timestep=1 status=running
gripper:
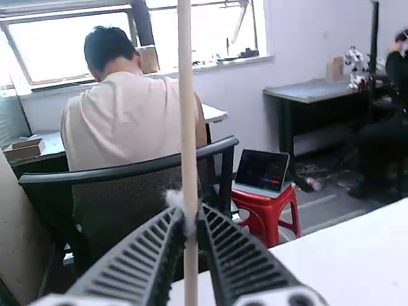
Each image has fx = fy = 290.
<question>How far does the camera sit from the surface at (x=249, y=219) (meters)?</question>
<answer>1.36</answer>
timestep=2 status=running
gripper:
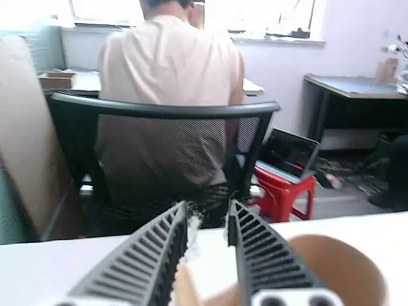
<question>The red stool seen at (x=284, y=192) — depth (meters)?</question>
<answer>1.23</answer>
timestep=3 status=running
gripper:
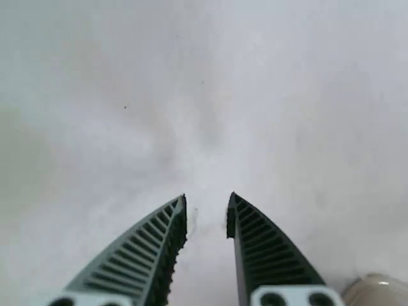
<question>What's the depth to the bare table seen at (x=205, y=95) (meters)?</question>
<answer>0.15</answer>
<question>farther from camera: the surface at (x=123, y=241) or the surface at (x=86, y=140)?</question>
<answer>surface at (x=86, y=140)</answer>
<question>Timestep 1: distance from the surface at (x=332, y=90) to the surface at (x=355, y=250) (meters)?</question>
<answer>1.89</answer>
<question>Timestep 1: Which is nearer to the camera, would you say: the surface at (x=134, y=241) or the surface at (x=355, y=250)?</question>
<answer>surface at (x=134, y=241)</answer>
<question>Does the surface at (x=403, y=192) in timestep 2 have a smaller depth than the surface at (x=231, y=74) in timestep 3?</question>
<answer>no</answer>
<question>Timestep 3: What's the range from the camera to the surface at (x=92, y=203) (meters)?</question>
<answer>0.18</answer>
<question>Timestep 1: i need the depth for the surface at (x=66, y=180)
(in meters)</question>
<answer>0.66</answer>
